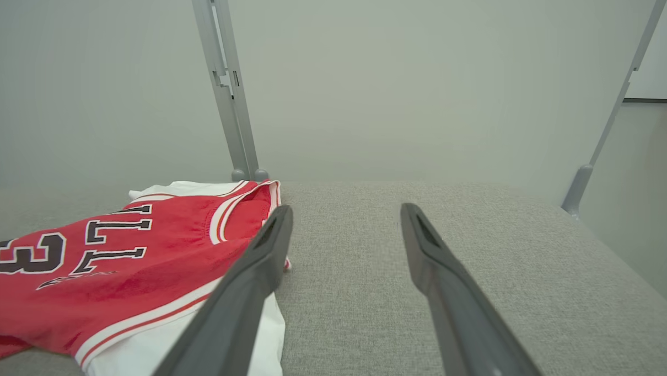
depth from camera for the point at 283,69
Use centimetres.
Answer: 66.8 centimetres.
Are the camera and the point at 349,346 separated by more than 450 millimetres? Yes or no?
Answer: No.
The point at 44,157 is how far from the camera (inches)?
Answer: 31.4 inches.
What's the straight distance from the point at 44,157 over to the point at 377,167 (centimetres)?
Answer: 101.1 centimetres.
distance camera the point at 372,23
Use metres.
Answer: 0.616 metres.
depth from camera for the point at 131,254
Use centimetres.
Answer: 27.7 centimetres.
